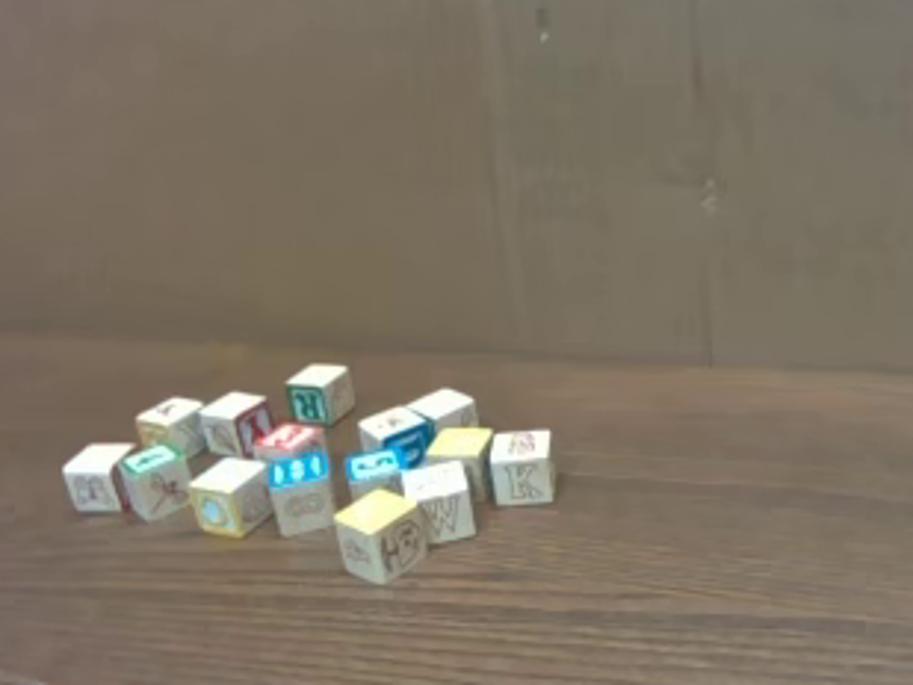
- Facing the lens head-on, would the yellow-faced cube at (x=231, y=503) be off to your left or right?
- right
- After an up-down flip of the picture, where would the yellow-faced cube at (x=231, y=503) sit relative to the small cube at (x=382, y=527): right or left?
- left
